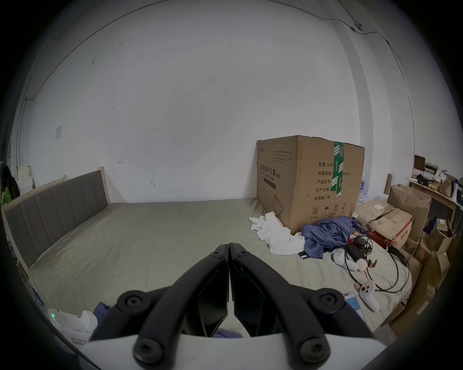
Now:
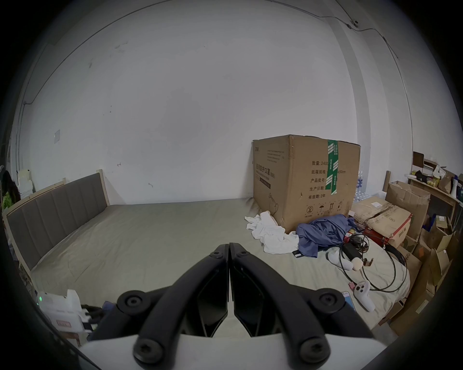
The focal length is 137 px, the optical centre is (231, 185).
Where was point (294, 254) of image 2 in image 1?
[300, 255]
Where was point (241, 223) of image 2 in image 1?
[246, 224]
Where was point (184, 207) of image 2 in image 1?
[187, 207]
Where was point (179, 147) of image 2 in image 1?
[182, 145]
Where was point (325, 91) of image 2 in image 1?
[329, 93]
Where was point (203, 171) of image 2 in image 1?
[206, 171]
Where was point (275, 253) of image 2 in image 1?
[281, 254]
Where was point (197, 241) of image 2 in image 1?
[201, 242]
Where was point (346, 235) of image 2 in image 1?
[351, 236]
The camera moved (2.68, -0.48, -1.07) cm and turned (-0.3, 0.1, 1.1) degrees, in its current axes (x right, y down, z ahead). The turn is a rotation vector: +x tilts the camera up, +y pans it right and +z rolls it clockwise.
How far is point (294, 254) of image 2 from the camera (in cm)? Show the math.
Same point in image 1: (300, 255)
Lens distortion: too large to triangulate
Estimated depth ≈ 50.1 cm
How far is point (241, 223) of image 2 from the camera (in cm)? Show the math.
Same point in image 1: (246, 224)
Lens distortion: small
Without the rotation = (246, 224) rotated by (0.3, -0.1, -1.1) degrees = (246, 223)
Shift in x = 246 - 241 = 5 px, too small to triangulate
Estimated depth ≈ 78.3 cm
